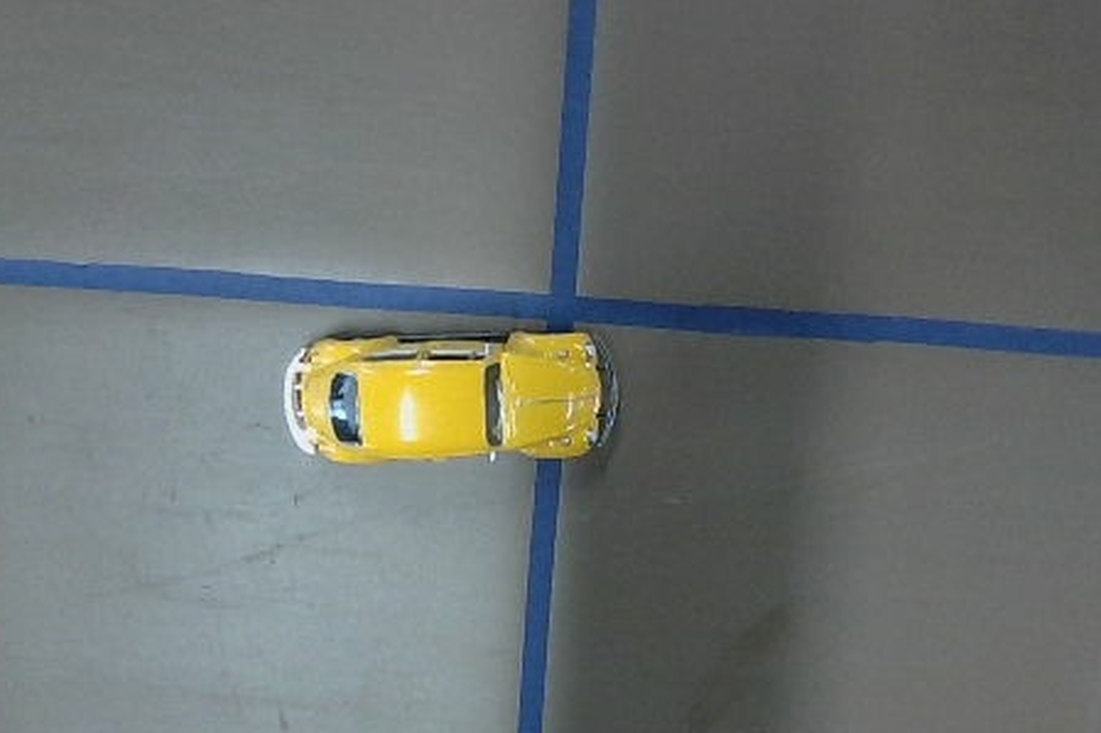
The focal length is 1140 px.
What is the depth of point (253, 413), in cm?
45.4
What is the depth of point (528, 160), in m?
0.43
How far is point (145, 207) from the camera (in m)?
0.43
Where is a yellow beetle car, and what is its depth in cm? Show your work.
Position in the image: (381, 398)
Edge pixels: (449, 336), (452, 456)
Size in pixels = √((452 - 449)² + (456 - 336)²) = 120 px
Physical size ≈ 4.7 cm
Distance from the camera = focal length · physical size / size in pixels = 1140 · 4.7 / 120 = 44.6 cm
